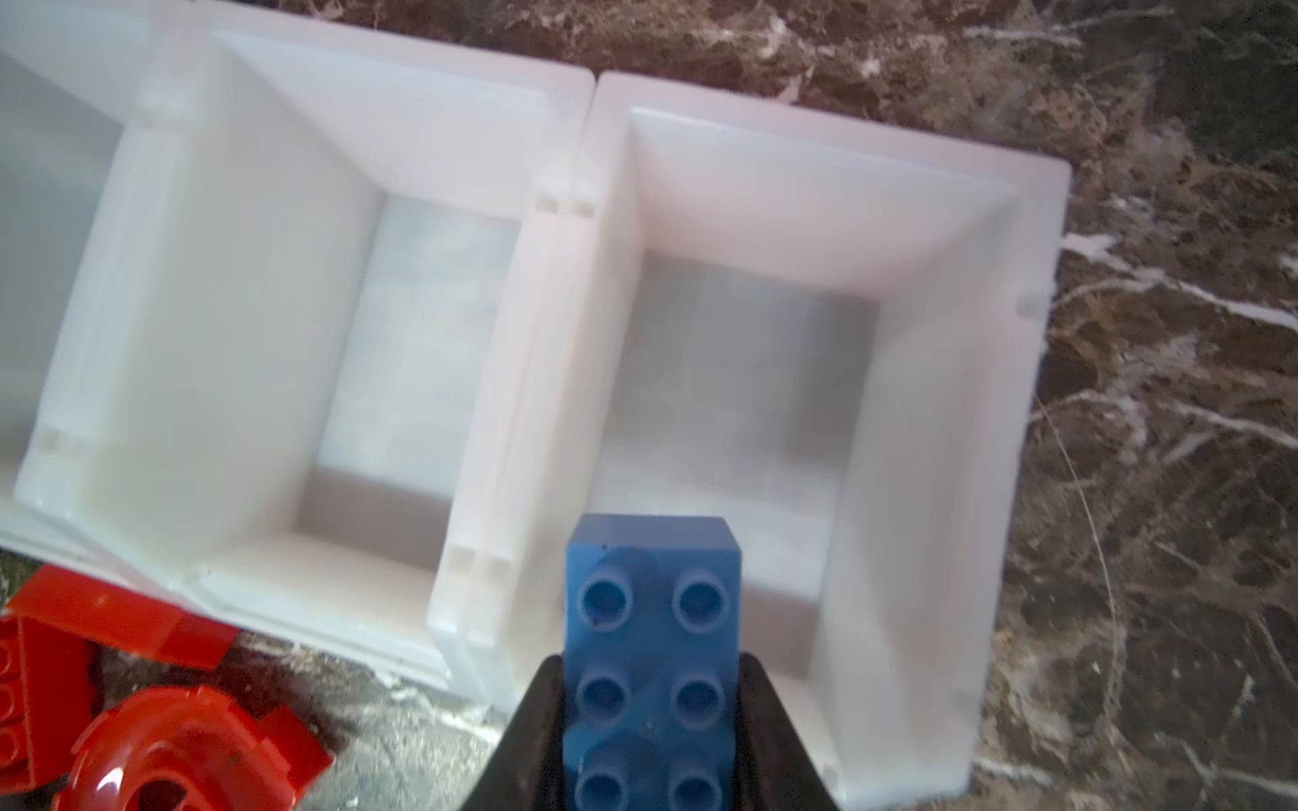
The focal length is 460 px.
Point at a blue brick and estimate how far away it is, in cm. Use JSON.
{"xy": [624, 724], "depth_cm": 6.8}
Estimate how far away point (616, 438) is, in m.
0.186
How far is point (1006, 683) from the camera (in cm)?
17.4
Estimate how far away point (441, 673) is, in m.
0.154
